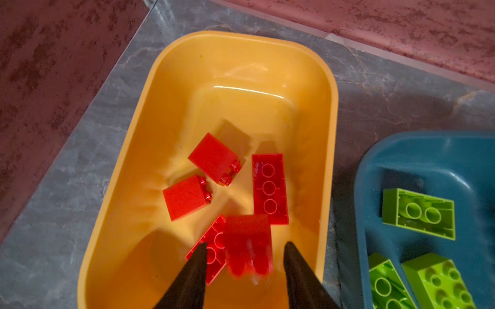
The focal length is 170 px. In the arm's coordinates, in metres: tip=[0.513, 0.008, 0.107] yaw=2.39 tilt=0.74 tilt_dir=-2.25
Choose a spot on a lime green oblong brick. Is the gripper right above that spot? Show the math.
Lime green oblong brick: pixel (416, 211)
Going straight down, the gripper lands at: (249, 230)
Offset right in the picture ≈ 0.154 m
Offset up in the picture ≈ 0.018 m
Picture right, in the arm's axes = (cos(yaw), sin(yaw)) = (cos(2.39), sin(2.39)) = (-0.731, 0.683)
Picture up, in the arm's axes = (-sin(yaw), cos(yaw)) = (-0.683, -0.731)
Move = offset right × picture right + offset up × picture up = 0.154 × (-0.731, 0.683) + 0.018 × (-0.683, -0.731) = (-0.125, 0.092) m
Target = tip + move = (0.513, 0.008) + (-0.125, 0.092) = (0.388, 0.100) m
Distance to move = √((-0.125)² + 0.092²) = 0.155 m
Lined up (within 0.02 m)? 0.155 ≥ 0.02, so no
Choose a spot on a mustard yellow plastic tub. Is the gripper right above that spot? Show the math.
Mustard yellow plastic tub: pixel (246, 88)
Going straight down, the gripper lands at: (249, 230)
Offset right in the picture ≈ -0.001 m
Offset up in the picture ≈ 0.151 m
Picture right, in the arm's axes = (cos(yaw), sin(yaw)) = (cos(2.39), sin(2.39)) = (-0.731, 0.683)
Picture up, in the arm's axes = (-sin(yaw), cos(yaw)) = (-0.683, -0.731)
Move = offset right × picture right + offset up × picture up = -0.001 × (-0.731, 0.683) + 0.151 × (-0.683, -0.731) = (-0.102, -0.111) m
Target = tip + move = (0.513, 0.008) + (-0.102, -0.111) = (0.411, -0.103) m
Distance to move = √((-0.102)² + (-0.111)²) = 0.151 m
Lined up (within 0.02 m)? 0.151 ≥ 0.02, so no
